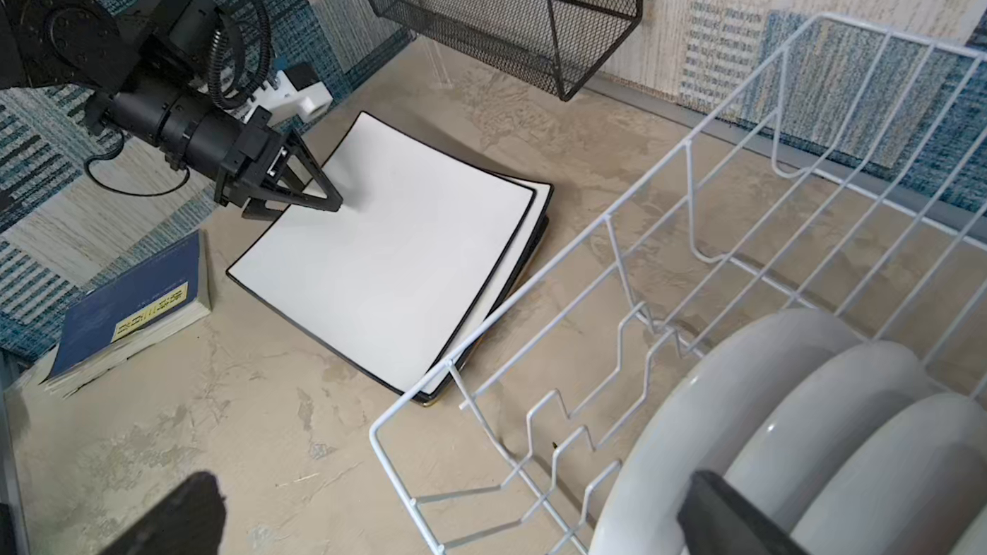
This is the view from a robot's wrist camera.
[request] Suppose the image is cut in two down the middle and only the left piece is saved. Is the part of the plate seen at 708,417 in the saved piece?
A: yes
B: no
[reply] B
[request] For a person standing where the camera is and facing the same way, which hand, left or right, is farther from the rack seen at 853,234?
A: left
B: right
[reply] A
